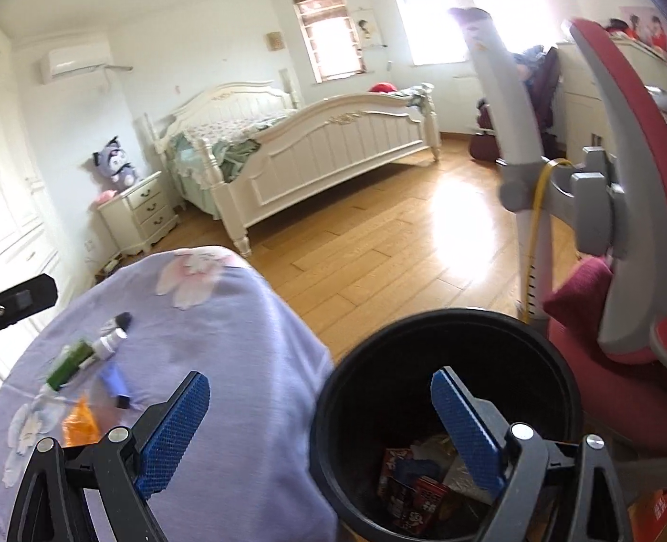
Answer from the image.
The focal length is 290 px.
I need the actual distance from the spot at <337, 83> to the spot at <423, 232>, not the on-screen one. Roughly 3.09 m in a straight line.
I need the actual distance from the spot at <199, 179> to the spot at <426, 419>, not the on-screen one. Roughly 1.69 m in a straight line.
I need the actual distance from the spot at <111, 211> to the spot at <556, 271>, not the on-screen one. Roughly 3.18 m in a straight line.
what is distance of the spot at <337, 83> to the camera It's roughly 3.38 m from the lens.
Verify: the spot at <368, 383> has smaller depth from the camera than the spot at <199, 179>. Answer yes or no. yes
